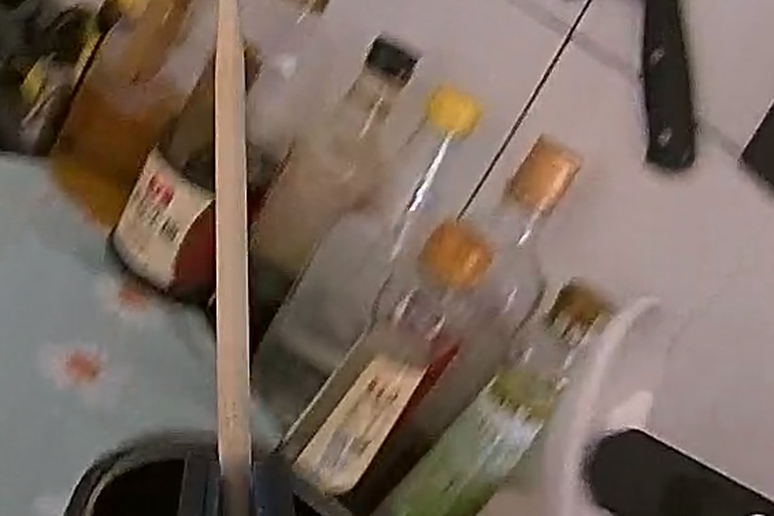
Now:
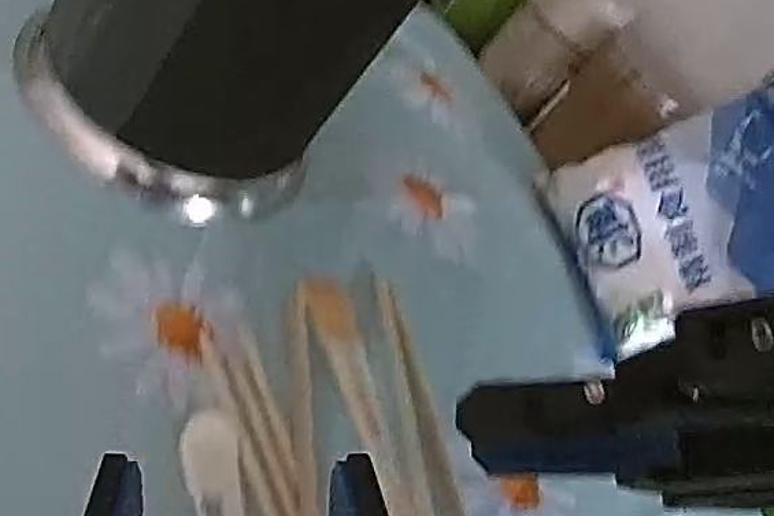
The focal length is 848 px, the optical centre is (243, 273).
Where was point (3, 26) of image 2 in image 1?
out of view
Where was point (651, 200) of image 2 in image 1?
out of view
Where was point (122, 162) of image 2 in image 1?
out of view
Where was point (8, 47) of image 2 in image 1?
out of view
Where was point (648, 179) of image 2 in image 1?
out of view
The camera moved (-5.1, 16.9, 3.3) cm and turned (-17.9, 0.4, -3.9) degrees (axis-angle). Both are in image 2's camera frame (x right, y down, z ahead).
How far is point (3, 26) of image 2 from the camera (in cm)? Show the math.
Same point in image 1: out of view, so can't triangulate
Estimated depth ~ 29.7 cm
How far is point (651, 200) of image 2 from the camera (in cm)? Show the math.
Same point in image 1: out of view, so can't triangulate
Estimated depth ~ 38.3 cm
